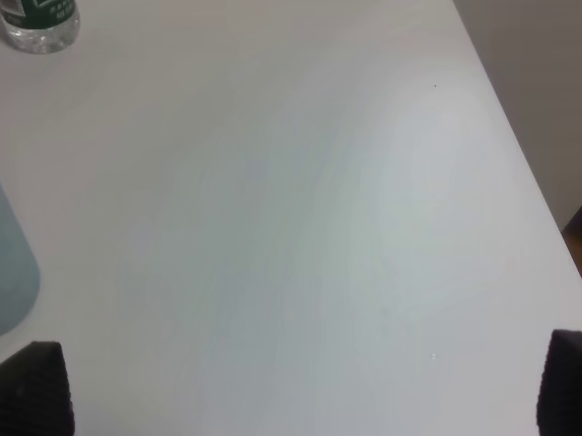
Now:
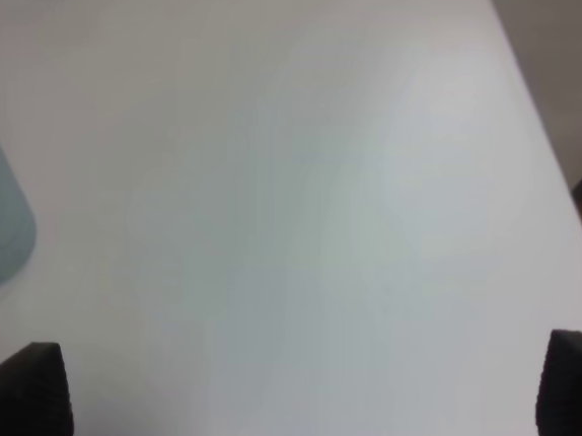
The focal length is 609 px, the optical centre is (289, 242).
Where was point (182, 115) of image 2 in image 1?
[177, 164]
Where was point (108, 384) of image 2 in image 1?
[113, 423]
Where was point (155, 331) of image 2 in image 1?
[157, 368]
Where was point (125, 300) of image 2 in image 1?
[127, 341]
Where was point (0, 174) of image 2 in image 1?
[5, 222]
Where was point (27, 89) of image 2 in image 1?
[30, 148]
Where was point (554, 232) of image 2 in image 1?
[540, 255]
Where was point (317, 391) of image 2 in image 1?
[319, 420]
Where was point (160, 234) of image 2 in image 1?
[159, 276]
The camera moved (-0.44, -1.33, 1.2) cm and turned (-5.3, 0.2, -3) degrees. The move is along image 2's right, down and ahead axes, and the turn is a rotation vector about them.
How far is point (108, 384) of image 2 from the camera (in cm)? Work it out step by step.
In image 1: (113, 423)
Lens distortion: small
With the camera's turn undone = (113, 423) rotated by (5.3, -0.2, 3) degrees = (107, 354)
Parallax in y = 354 - 384 = -30 px
Pixels from centre = 354 - 242 = 112 px
Depth = (focal length * move down - pixels from centre * move ahead) / parallax = (609 * (-1.33) - 112 * 1.2) / (-30) = (-809.97 - 134.4) / (-30) = -944.37 / (-30) = 31.5 cm
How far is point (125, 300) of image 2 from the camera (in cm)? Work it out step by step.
In image 1: (127, 341)
Lens distortion: small
With the camera's turn undone = (127, 341) rotated by (5.3, -0.2, 3) degrees = (123, 275)
Parallax in y = 275 - 300 = -25 px
Pixels from centre = 275 - 242 = 33 px
Depth = (focal length * move down - pixels from centre * move ahead) / parallax = (609 * (-1.33) - 33 * 1.2) / (-25) = (-809.97 - 39.6) / (-25) = -849.57 / (-25) = 34.0 cm
